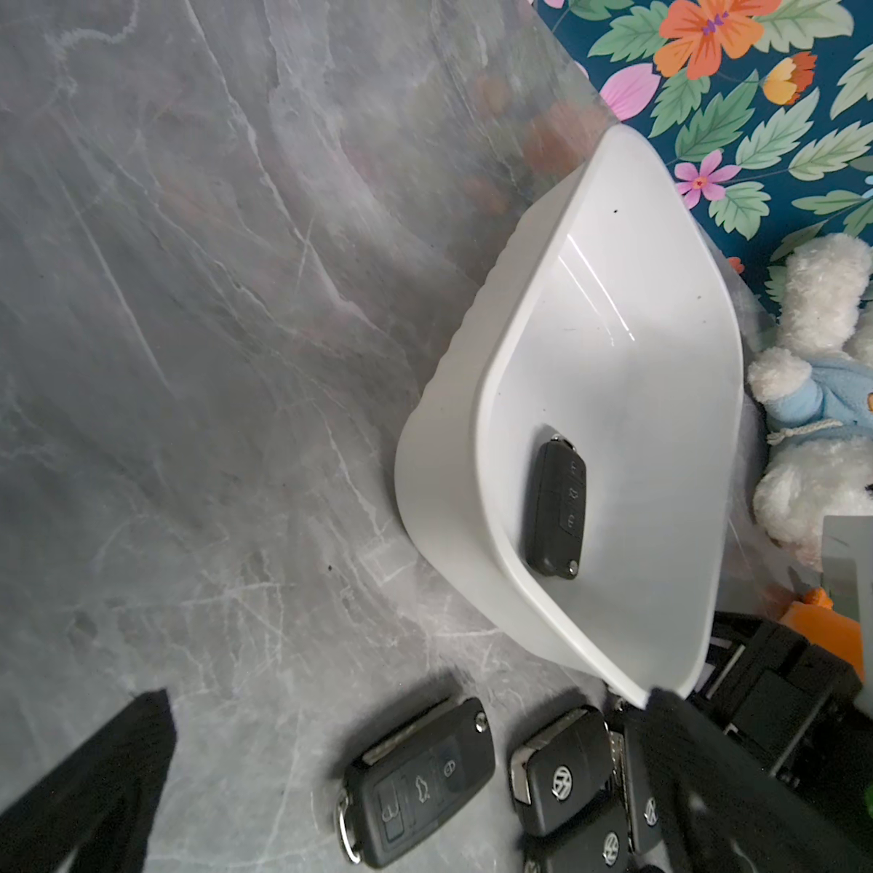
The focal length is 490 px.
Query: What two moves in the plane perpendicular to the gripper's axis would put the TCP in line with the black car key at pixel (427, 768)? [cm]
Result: right: 0.4 cm and down: 9.3 cm
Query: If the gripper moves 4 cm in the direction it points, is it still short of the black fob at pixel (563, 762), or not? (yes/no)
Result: yes
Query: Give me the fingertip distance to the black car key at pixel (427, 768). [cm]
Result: 10.3 cm
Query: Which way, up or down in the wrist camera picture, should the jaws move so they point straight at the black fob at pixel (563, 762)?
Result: down
